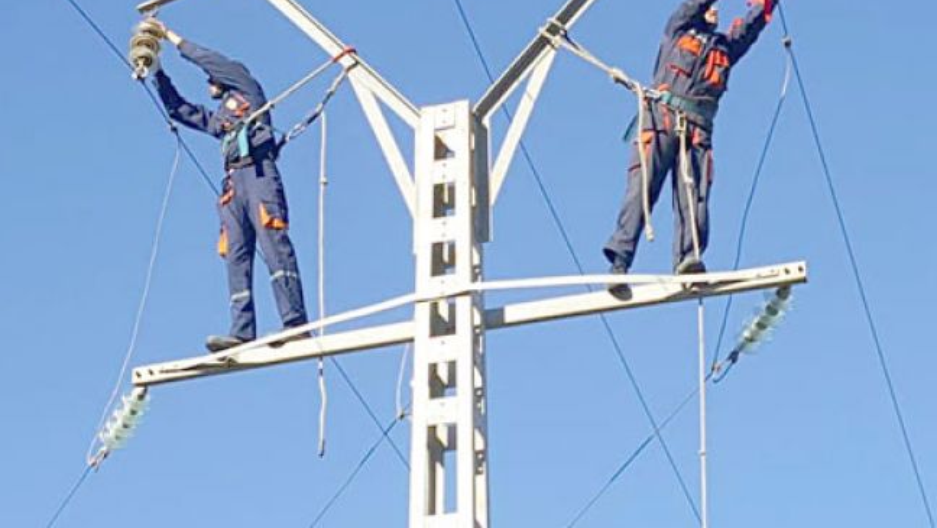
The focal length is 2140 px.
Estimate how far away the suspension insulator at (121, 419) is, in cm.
1151.6
